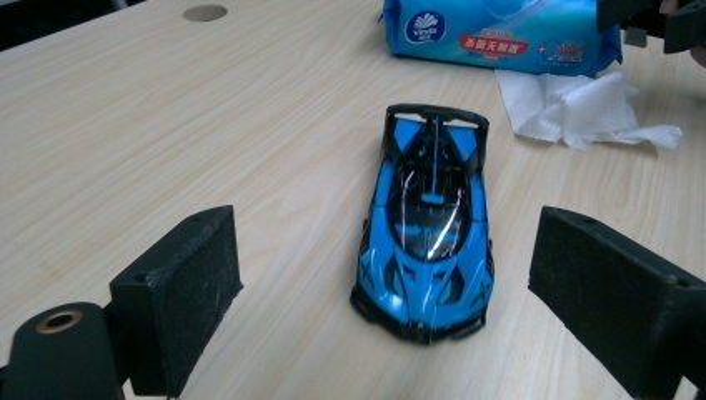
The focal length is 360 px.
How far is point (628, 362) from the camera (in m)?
0.071
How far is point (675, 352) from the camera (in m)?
0.066
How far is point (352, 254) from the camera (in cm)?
20.6
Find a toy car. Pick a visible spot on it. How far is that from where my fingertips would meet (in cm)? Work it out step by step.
Where the fingertips would meet: at (383, 224), depth ≈ 11.4 cm
Toy car: at (422, 289), depth ≈ 17.2 cm
Ahead = object depth - fingertip depth = 17.2 - 11.4 = 5.8 cm
Right of the fingertips ≈ 2.3 cm
Down from the fingertips ≈ 3.5 cm
Distance = √(ahead² + right² + down²) = √(5.8² + 2.3² + 3.5²) = 7.2 cm
